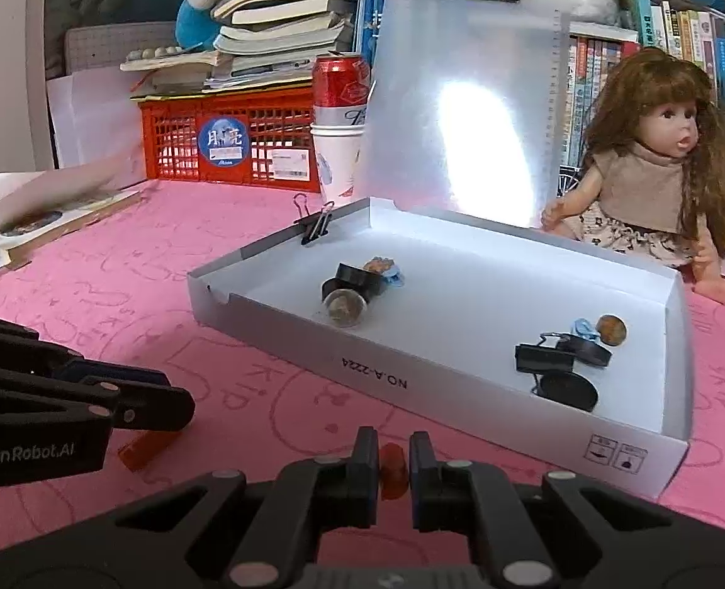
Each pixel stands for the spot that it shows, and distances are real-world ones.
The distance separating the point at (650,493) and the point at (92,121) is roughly 825 millimetres.
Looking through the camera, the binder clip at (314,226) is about 395 millimetres away.
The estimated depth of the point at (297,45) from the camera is 546 millimetres.
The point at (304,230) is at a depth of 396 millimetres.
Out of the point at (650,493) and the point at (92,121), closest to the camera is the point at (650,493).
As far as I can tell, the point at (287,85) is 565 millimetres from the camera.
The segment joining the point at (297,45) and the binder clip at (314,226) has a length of 310 millimetres.
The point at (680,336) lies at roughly 249 millimetres from the camera.
